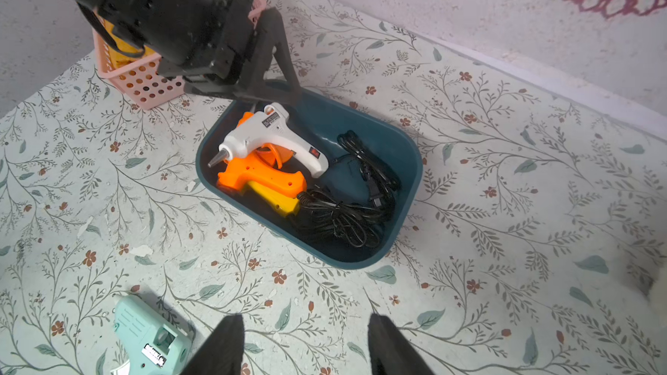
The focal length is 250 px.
### The yellow gun @ x=274, y=200 sits on which side of the fingers, left or right?
left

### Moving forward 400 mm along where it's aimed, does the hand stay short of the orange gun @ x=260, y=177? Reply YES or NO.
NO

### How far forward must the end effector still travel before its fingertips draw level with the yellow gun @ x=274, y=200, in millimetres?
214 mm

### Relative to my fingertips, how far to the side is the orange gun @ x=260, y=177, in millimetres?
58 mm to the left

